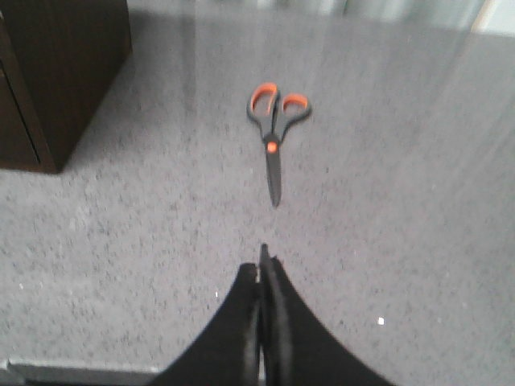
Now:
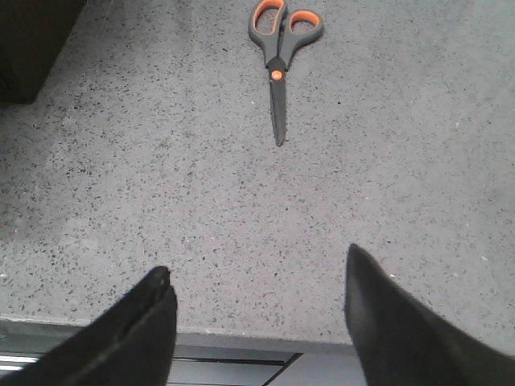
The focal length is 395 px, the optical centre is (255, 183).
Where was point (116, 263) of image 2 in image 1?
[129, 312]
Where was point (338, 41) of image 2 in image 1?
[324, 118]
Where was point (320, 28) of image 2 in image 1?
[309, 108]
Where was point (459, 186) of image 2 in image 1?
[438, 241]
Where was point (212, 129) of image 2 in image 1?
[215, 193]
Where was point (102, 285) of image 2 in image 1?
[117, 332]
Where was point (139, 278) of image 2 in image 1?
[150, 326]
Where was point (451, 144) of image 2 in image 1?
[428, 203]
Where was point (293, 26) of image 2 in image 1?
[285, 107]
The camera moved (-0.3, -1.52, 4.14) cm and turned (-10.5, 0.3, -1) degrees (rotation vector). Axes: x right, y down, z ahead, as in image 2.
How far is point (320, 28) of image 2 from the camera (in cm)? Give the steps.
In image 1: (309, 108)
Lens distortion: small
Without the rotation = (309, 108) rotated by (10.5, -0.3, 1) degrees = (312, 30)
Parallax in x = 312 - 320 = -8 px, too small to triangulate
Depth by eye ≈ 42.0 cm
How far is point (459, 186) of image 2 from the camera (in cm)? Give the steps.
In image 1: (438, 241)
Lens distortion: small
Without the rotation = (438, 241) rotated by (10.5, -0.3, 1) degrees = (433, 171)
Parallax in x = 433 - 459 = -26 px
Pixels from centre = 433 - 255 = 178 px
Depth = (focal length · move right - pixels from centre · move ahead) / parallax = (395 · (-0.3) - 178 · 4.14) / (-26) = (-118.5 - 736.92) / (-26) = -855.42 / (-26) = 32.9 cm
